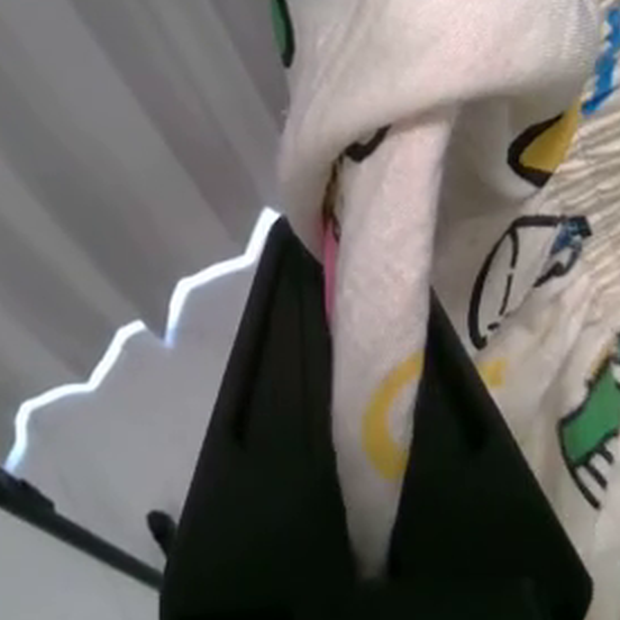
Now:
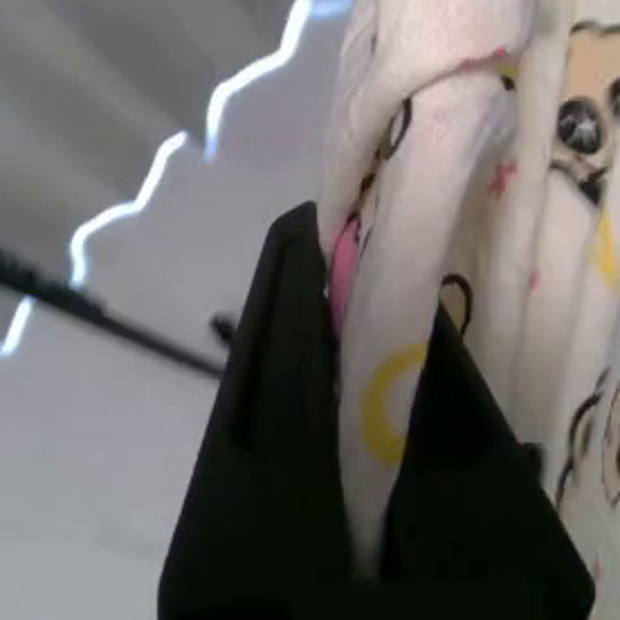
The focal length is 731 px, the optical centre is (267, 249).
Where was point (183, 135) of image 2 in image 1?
[141, 323]
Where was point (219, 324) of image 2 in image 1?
[153, 522]
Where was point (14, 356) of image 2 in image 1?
out of view
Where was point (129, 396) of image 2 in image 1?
[51, 589]
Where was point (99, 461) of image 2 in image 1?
out of view
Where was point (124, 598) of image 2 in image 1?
out of view
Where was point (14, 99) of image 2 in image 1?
out of view
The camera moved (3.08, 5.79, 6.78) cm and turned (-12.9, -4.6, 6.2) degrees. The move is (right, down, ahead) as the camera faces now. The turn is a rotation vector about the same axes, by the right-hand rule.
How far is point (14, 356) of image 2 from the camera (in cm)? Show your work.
In image 1: out of view, so can't triangulate
Estimated depth: about 151.0 cm
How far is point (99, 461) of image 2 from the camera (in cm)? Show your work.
In image 1: out of view, so can't triangulate
Estimated depth: about 131.5 cm
